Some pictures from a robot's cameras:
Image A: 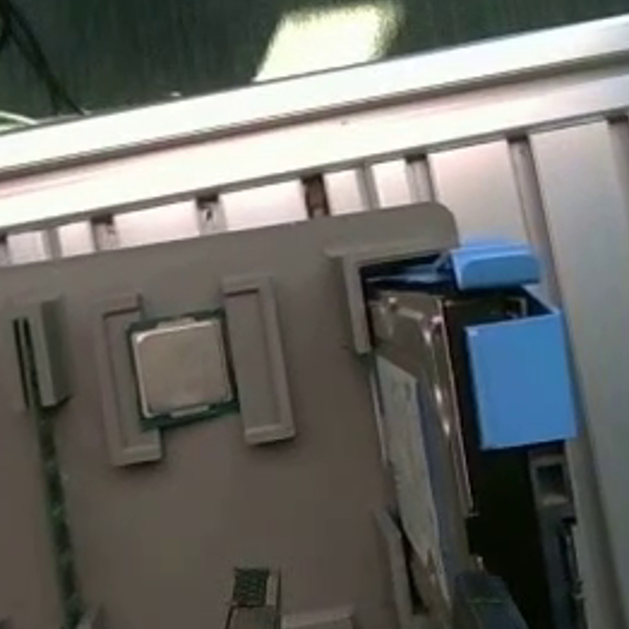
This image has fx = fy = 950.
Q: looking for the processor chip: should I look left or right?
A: left
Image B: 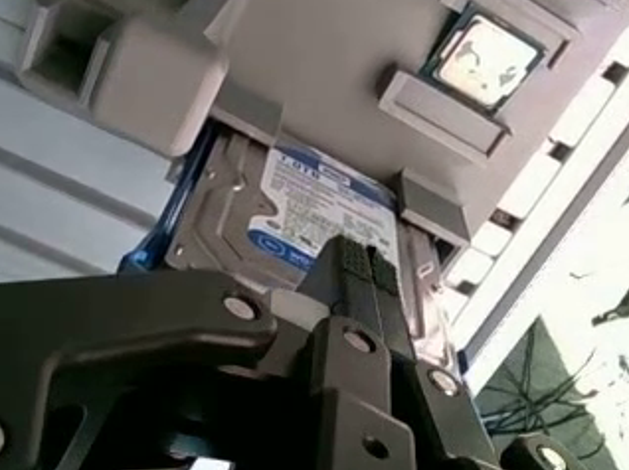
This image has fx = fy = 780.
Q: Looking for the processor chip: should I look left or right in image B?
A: right
